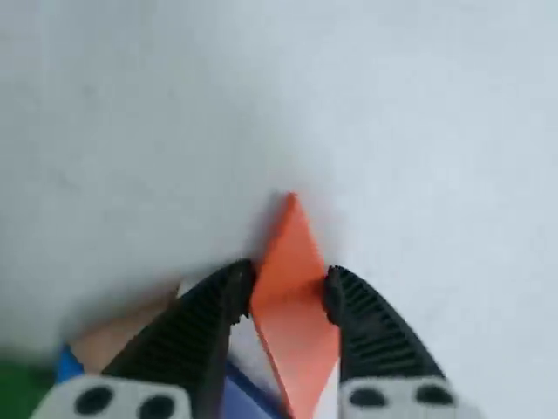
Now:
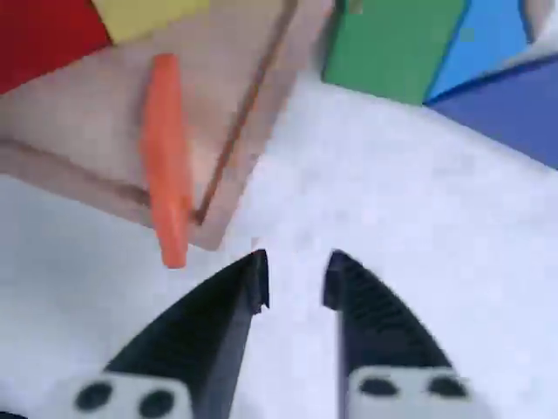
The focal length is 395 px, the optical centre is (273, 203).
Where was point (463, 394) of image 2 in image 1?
on the gripper
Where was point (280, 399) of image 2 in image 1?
out of view
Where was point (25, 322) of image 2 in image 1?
out of view
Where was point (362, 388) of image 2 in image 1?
on the gripper
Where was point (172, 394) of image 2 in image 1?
on the gripper
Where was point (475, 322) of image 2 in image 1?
out of view
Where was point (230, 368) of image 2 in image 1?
on the gripper
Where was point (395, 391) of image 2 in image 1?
on the gripper
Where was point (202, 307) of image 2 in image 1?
on the gripper
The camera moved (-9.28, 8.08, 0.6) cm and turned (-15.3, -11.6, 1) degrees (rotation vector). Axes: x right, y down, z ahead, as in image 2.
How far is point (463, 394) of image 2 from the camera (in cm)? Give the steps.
Match in image 1: it moves with the camera, so can't triangulate
Depth ≈ 7.4 cm
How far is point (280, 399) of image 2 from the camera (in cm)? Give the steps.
Match in image 1: out of view, so can't triangulate
Depth ≈ 23.0 cm
